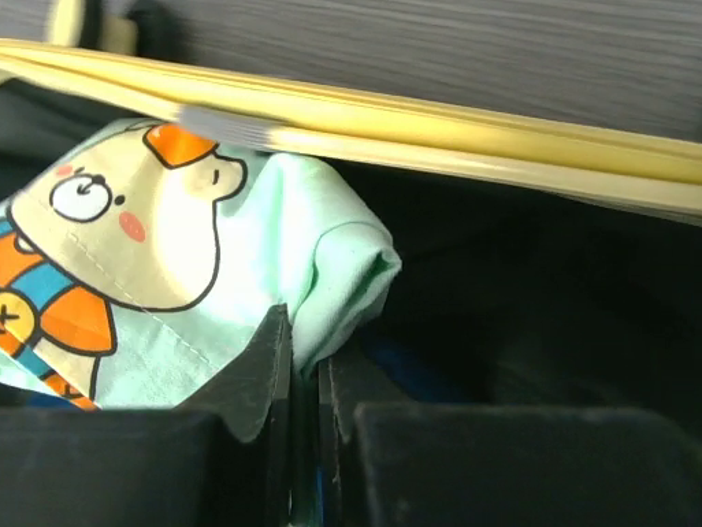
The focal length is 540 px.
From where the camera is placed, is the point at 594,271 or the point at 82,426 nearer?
the point at 82,426

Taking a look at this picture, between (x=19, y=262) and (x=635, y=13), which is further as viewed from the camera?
(x=635, y=13)

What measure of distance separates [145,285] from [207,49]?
0.598ft

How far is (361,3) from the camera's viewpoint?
234mm

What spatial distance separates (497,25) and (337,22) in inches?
2.81

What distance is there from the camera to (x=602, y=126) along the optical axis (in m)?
0.197

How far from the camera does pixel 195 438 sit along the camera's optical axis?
0.037 metres

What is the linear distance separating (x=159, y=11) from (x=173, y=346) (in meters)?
0.231

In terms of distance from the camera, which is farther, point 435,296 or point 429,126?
point 435,296

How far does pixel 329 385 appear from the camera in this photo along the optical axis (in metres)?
0.091

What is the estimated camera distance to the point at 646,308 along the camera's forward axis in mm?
174

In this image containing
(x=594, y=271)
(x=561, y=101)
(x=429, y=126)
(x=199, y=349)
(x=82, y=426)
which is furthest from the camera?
(x=561, y=101)

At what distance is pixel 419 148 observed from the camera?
11.1 centimetres

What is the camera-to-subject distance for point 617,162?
0.096 metres

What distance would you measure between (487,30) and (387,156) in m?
0.128

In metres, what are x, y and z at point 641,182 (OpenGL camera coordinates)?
(0.050, 0.014, -0.095)

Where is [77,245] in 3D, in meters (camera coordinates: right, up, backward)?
(-0.072, 0.005, -0.137)

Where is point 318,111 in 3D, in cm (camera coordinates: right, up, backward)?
(-0.7, 3.4, -11.8)

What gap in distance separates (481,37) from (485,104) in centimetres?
2.6

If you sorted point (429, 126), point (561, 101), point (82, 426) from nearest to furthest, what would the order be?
point (82, 426), point (429, 126), point (561, 101)

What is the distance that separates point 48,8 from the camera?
0.329m

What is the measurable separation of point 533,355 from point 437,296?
37mm

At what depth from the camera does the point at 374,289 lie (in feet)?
0.372
